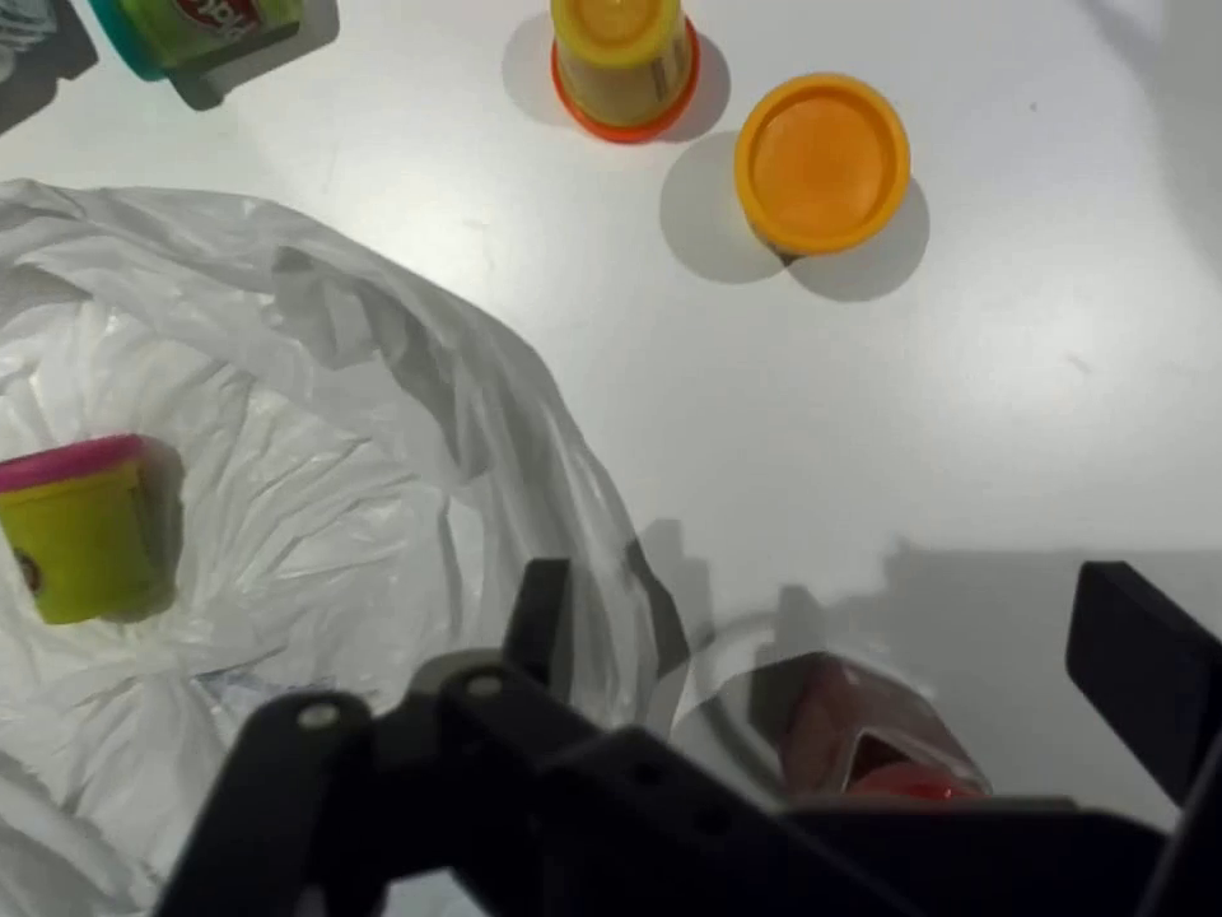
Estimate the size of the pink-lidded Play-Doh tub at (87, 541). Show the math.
Physical span ≈ 5.7 cm
Edges: (54, 449), (98, 618)
Apparent span = √((98 - 54)² + (618 - 449)²) = 175 px
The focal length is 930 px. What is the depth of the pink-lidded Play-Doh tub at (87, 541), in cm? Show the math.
Distance from the camera = focal length · physical span / apparent span = 930 · 5.7 / 175 = 30.3 cm
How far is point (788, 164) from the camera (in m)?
0.28
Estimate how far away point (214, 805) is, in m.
0.09
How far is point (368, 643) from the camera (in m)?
0.34
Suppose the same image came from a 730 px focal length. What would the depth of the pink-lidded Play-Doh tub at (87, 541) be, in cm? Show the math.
Distance from the camera = focal length · physical span / apparent span = 730 · 5.7 / 175 = 23.8 cm
